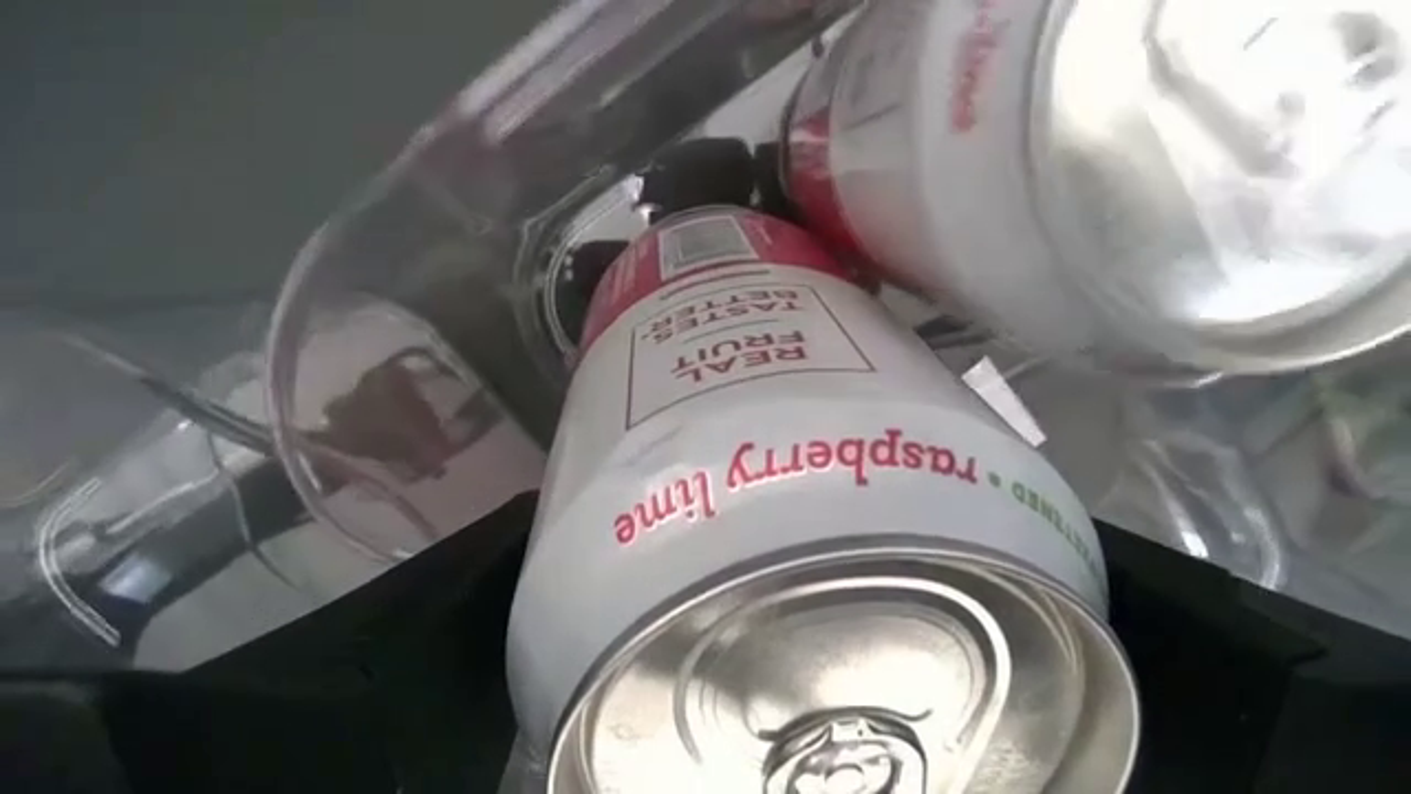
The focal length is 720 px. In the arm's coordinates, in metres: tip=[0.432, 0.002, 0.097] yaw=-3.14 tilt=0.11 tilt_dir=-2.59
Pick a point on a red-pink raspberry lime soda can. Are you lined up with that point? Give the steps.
Red-pink raspberry lime soda can: at (796, 530)
Where the gripper would land: (778, 528)
Gap right in the picture ≈ -0.007 m (as if seen from straight overhead; perspective puts the point's pixel right of the landing spot)
Gap up in the picture ≈ 0.021 m
Picture right, in the arm's axes = (cos(yaw), sin(yaw)) = (cos(-3.14), sin(-3.14)) = (-1.000, -0.002)
Picture up, in the arm's axes = (-sin(yaw), cos(yaw)) = (0.002, -1.000)
Move = gap right × picture right + gap up × picture up = -0.007 × (-1.000, -0.002) + 0.021 × (0.002, -1.000) = (0.007, -0.021) m
New position = tip + move = (0.432, 0.002) + (0.007, -0.021) = (0.439, -0.019) m
Distance to move = √(0.007² + (-0.021)²) = 0.022 m
Lined up (within 0.02 m)? 0.022 ≥ 0.02, so no
